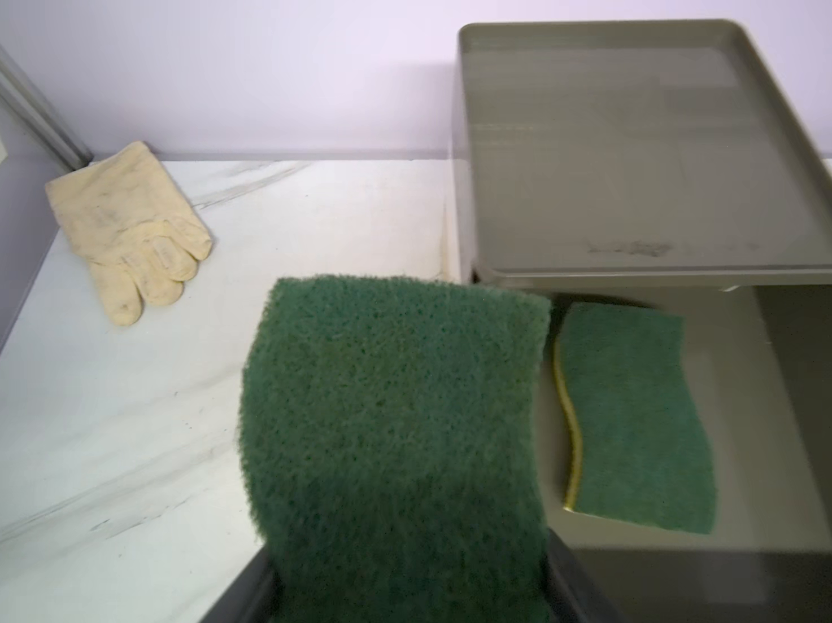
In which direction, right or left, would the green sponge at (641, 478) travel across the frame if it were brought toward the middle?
left

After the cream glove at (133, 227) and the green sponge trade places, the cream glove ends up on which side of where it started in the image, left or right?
right

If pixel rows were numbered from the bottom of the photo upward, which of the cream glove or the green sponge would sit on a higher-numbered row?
the cream glove

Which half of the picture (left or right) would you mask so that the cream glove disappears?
left

